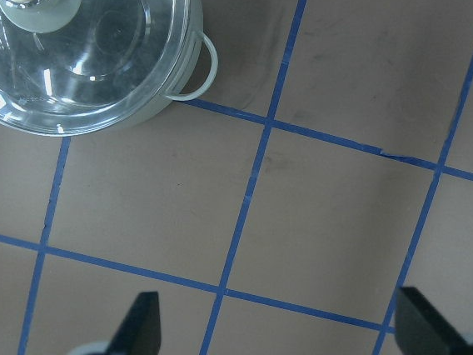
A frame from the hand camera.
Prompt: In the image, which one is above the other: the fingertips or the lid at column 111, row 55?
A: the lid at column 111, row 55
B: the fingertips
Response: A

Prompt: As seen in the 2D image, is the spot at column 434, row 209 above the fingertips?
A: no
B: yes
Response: B

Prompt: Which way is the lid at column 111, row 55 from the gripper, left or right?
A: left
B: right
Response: A

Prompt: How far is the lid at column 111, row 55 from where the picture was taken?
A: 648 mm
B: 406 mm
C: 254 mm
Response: B

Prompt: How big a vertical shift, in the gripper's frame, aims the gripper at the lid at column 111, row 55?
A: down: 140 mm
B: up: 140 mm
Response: B

